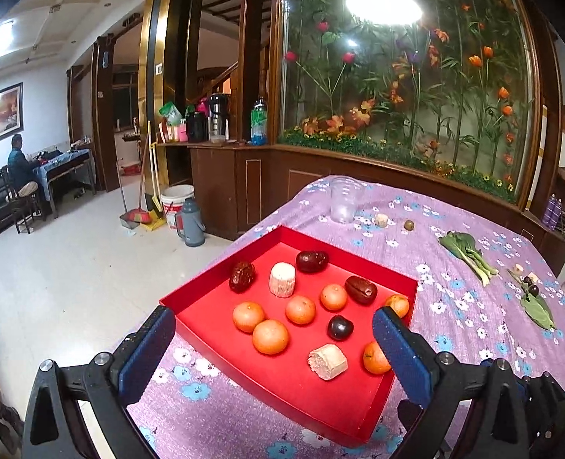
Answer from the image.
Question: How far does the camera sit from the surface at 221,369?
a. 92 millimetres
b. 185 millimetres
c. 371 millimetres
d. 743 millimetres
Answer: b

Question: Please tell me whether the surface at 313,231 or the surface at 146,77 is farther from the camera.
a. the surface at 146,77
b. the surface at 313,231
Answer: a

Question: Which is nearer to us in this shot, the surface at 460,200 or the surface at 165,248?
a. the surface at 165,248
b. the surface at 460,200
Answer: b

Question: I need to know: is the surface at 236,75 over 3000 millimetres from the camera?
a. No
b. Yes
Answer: a

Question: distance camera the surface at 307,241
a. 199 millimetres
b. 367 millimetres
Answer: b

